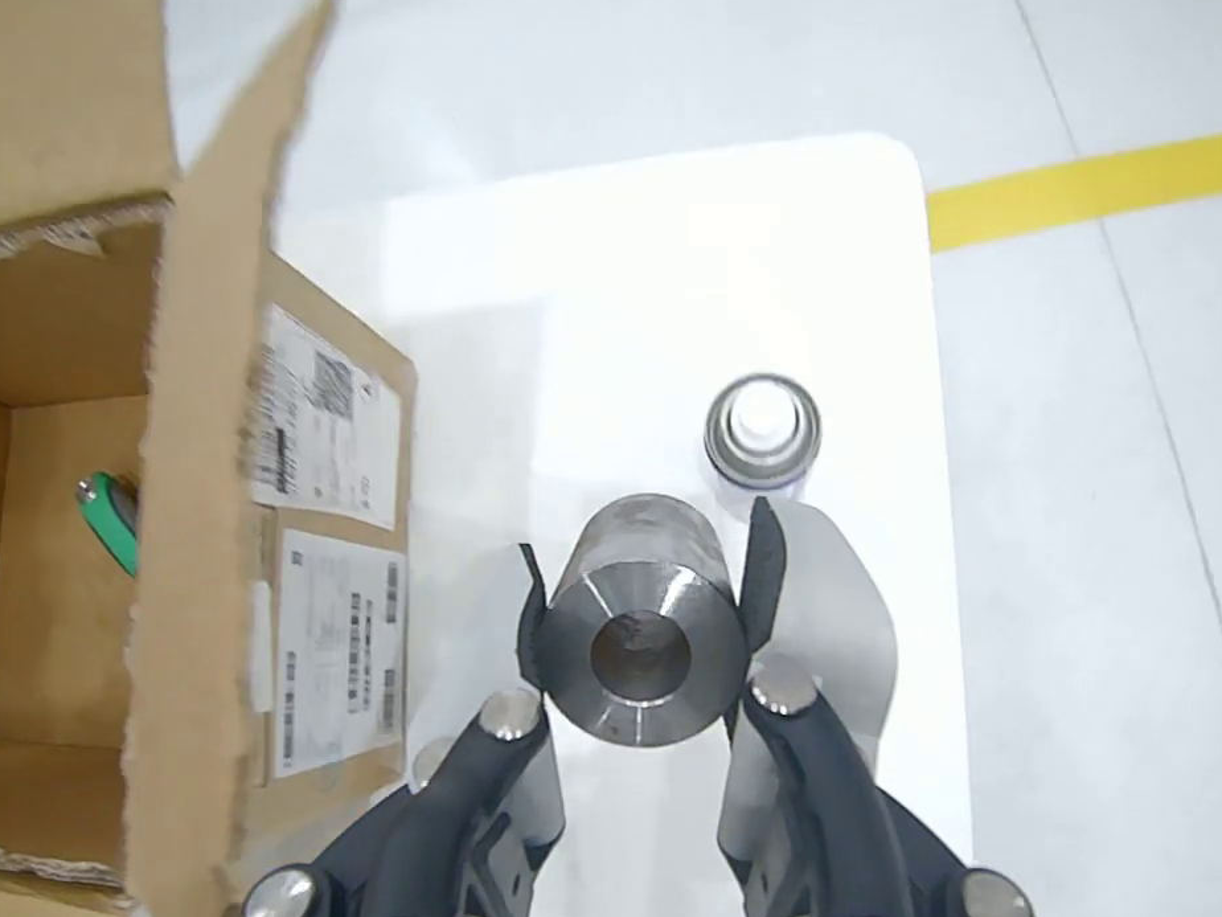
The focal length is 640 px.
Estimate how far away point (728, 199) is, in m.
0.352
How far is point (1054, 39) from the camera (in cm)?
93.1
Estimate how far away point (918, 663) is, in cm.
31.0
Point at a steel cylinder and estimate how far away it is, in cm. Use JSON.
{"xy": [640, 651], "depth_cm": 11.3}
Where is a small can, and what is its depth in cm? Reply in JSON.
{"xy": [763, 433], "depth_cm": 23.5}
